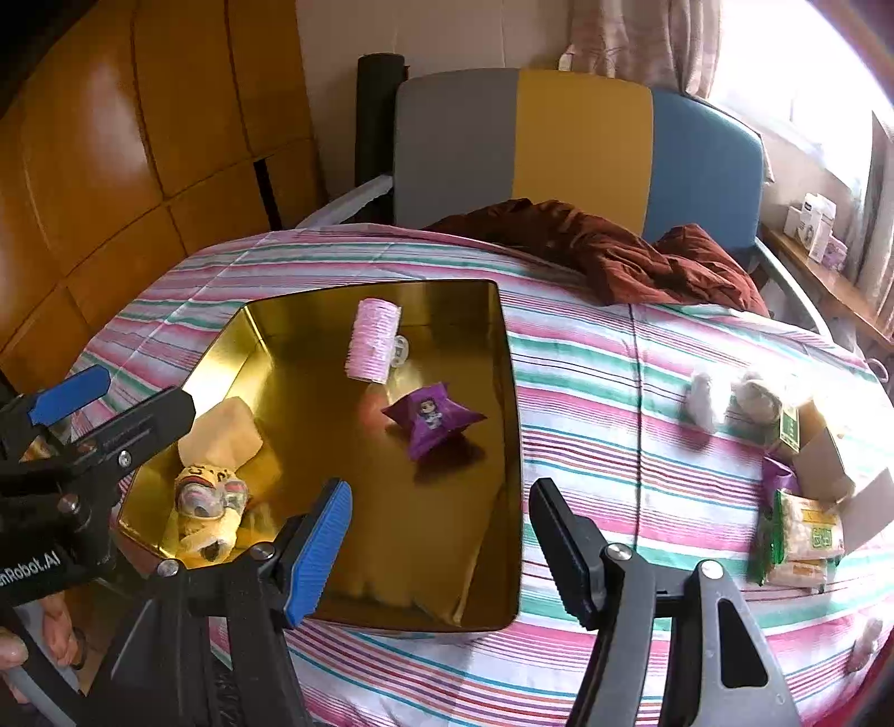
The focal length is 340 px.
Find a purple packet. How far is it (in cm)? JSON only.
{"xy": [433, 420], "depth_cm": 22.6}
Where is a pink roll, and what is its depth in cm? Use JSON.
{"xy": [374, 347], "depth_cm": 26.1}
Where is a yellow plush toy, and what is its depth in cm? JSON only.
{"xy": [206, 503], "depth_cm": 16.8}
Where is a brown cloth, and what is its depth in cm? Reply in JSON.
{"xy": [642, 258], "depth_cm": 35.1}
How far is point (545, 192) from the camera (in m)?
0.790
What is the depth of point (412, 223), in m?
0.997
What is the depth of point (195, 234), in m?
0.783
